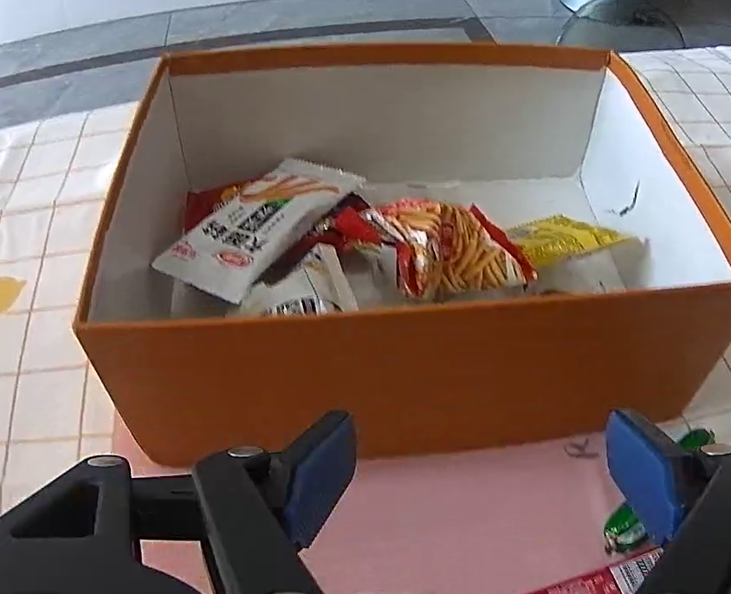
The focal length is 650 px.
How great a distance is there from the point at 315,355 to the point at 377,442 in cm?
7.7

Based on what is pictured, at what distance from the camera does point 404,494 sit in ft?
1.017

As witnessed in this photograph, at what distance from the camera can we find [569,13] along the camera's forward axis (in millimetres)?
1577

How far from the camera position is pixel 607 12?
5.064 ft

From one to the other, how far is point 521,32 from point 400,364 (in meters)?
1.458

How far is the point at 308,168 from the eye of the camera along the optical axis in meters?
0.423

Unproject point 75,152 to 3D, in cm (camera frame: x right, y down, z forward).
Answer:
(-24.8, -11.6, 49.6)

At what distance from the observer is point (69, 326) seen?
0.381 meters

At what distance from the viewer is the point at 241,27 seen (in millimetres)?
1495

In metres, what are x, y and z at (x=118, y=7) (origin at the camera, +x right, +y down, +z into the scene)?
(-0.690, -0.749, 1.517)

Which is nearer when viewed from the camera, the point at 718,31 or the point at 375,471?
the point at 375,471

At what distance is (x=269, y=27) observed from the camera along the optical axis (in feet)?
4.900

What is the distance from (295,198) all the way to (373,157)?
0.078 meters

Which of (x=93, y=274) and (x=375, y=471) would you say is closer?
(x=93, y=274)

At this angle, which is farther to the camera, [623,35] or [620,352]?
[623,35]

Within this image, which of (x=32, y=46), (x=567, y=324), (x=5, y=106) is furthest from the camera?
(x=32, y=46)

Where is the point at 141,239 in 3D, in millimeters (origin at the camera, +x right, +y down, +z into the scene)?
(-121, -29, 332)

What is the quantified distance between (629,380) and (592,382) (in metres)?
0.021

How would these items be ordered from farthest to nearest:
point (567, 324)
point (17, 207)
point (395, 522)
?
1. point (17, 207)
2. point (395, 522)
3. point (567, 324)

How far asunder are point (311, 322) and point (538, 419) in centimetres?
13.6

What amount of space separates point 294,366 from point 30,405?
0.196 m

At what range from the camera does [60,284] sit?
0.403m

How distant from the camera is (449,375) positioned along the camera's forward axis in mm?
269
